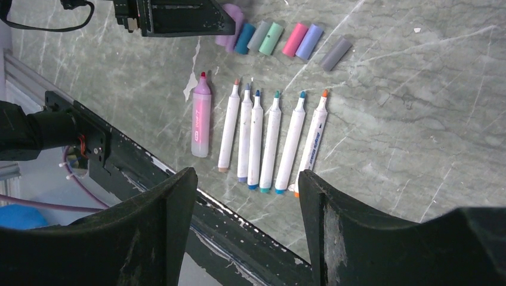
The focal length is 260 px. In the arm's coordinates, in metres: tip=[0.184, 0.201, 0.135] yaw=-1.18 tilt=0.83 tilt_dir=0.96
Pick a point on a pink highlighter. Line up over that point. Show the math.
Pink highlighter: at (201, 119)
Going straight down, the gripper lands at: (314, 140)
Error right in the picture ≈ -0.136 m
Error up in the picture ≈ 0.013 m
Picture right, in the arm's axes = (cos(yaw), sin(yaw)) = (cos(-1.18), sin(-1.18)) = (0.381, -0.925)
Picture up, in the arm's axes = (-sin(yaw), cos(yaw)) = (0.925, 0.381)
Move = error right * picture right + error up * picture up = -0.136 * (0.381, -0.925) + 0.013 * (0.925, 0.381) = (-0.040, 0.131) m
New position = tip + move = (0.184, 0.201) + (-0.040, 0.131) = (0.144, 0.332) m
Distance to move = sqrt((-0.040)^2 + 0.131^2) = 0.137 m
Already lined up (within 0.02 m)? 0.137 >= 0.02, so no
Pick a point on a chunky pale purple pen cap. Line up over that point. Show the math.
Chunky pale purple pen cap: at (341, 46)
Going straight down, the gripper lands at: (314, 140)
Error right in the picture ≈ 0.021 m
Error up in the picture ≈ 0.084 m
Picture right, in the arm's axes = (cos(yaw), sin(yaw)) = (cos(-1.18), sin(-1.18)) = (0.381, -0.925)
Picture up, in the arm's axes = (-sin(yaw), cos(yaw)) = (0.925, 0.381)
Move = error right * picture right + error up * picture up = 0.021 * (0.381, -0.925) + 0.084 * (0.925, 0.381) = (0.086, 0.013) m
New position = tip + move = (0.184, 0.201) + (0.086, 0.013) = (0.270, 0.214) m
Distance to move = sqrt(0.086^2 + 0.013^2) = 0.087 m
Already lined up (within 0.02 m)? 0.087 >= 0.02, so no
